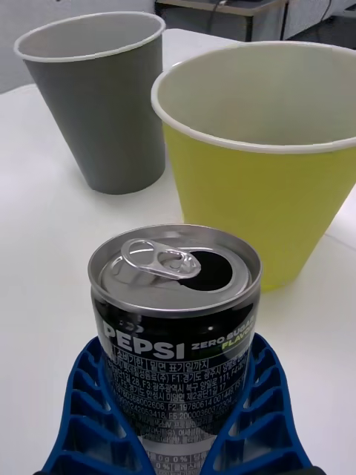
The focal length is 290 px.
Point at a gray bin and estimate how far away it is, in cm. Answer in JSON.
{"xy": [99, 104], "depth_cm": 38.2}
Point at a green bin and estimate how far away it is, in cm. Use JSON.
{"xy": [259, 171], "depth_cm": 20.6}
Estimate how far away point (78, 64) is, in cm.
33.8
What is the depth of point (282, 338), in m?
0.33
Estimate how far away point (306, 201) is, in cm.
23.3
